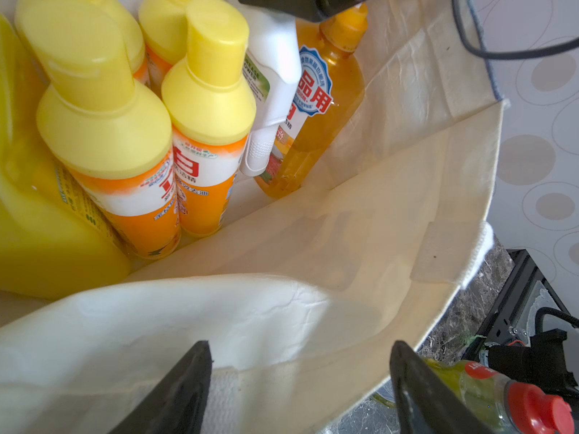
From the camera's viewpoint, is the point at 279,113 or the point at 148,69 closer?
the point at 148,69

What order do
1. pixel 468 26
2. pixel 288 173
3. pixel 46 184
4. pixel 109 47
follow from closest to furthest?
pixel 109 47 → pixel 46 184 → pixel 468 26 → pixel 288 173

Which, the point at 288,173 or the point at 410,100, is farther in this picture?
the point at 288,173

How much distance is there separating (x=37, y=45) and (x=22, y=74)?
0.170 feet

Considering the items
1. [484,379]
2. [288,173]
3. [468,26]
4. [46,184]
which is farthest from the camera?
[288,173]

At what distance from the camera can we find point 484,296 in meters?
0.458

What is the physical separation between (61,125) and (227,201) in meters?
0.143

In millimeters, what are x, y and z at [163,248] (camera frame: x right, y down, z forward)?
(-126, 30, 251)

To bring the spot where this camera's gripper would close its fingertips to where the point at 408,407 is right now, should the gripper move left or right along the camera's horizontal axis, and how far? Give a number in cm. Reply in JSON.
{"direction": "right", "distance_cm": 3.6}

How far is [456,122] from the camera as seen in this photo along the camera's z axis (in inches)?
7.16

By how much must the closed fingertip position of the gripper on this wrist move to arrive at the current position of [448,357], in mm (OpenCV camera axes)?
(253, 162, 285)

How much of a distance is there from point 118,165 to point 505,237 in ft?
2.580

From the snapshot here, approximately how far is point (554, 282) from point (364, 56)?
27.50 inches

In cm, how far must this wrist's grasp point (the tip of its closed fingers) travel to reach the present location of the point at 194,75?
13.1

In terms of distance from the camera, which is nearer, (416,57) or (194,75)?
(194,75)

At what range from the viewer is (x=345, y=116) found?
23.4 centimetres

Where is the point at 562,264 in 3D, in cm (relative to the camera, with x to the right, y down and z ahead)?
(61.7, 10.0, 52.0)

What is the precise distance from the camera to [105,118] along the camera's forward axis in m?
0.104

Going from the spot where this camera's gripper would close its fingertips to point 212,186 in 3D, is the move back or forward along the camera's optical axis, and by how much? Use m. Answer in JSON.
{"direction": "forward", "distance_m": 0.095}

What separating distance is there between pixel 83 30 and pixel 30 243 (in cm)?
10.3

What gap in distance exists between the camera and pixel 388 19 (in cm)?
19.4

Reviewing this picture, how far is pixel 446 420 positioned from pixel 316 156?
0.265 meters

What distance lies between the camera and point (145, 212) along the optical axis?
6.48 inches

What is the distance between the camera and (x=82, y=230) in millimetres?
154

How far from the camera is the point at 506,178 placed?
0.543 meters

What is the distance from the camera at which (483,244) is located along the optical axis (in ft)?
0.406

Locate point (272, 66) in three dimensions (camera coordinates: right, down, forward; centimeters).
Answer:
(-1.1, -9.5, 16.4)
